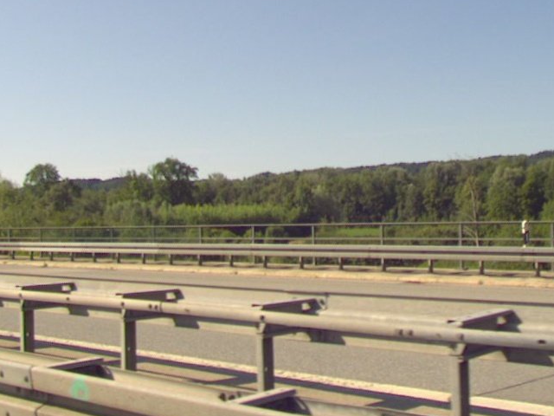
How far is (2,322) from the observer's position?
11088 millimetres

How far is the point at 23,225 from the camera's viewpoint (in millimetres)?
51785

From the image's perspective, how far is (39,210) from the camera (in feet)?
170

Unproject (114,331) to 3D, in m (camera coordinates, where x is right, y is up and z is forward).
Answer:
(-1.90, -1.40, 10.12)

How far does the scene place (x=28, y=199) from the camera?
52.4 metres

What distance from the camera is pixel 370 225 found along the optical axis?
71.6 feet

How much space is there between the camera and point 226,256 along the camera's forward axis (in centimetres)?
2393

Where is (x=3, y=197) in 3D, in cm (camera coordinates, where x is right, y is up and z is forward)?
(-1642, 63, 5193)

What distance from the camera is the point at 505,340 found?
392 centimetres

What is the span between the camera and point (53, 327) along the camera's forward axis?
10.4 m

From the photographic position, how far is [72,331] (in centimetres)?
999

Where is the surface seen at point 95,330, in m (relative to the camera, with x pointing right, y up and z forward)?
(-2.11, -1.39, 10.08)
